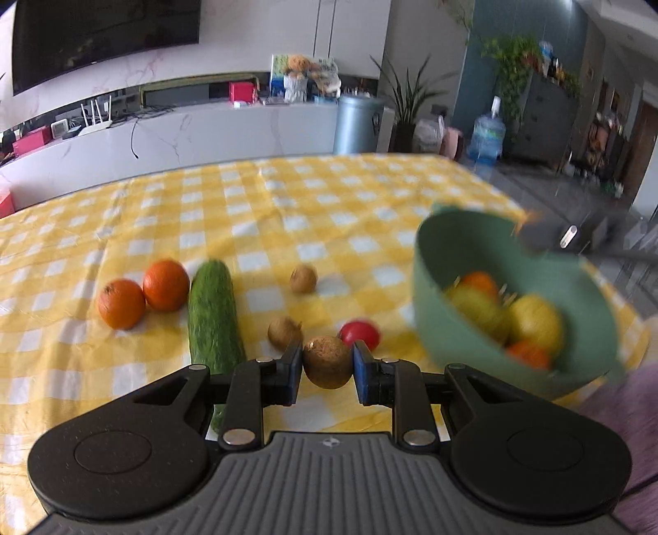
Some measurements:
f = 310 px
From where this photo was taken, how far away is the spot at pixel (x=369, y=81)? In centimetres, please. Reply in plain English.
Depth: 177.1 cm.
The spot at pixel (x=473, y=30) and the spot at pixel (x=573, y=287): which one is nearer to the camera? Reply in plain English.
The spot at pixel (x=573, y=287) is the nearer one.
What's the depth of the spot at pixel (x=520, y=421) in this frame? In centimetres, please. Reply in plain English.
It's roughly 5.8 cm from the lens.
What's the distance from my viewpoint to the spot at pixel (x=237, y=307)? In centimetres, please. Reply in plain English.
25.3 cm.
Is the spot at pixel (x=237, y=96) farther from the camera than the spot at pixel (x=457, y=197)? Return a boolean.
true
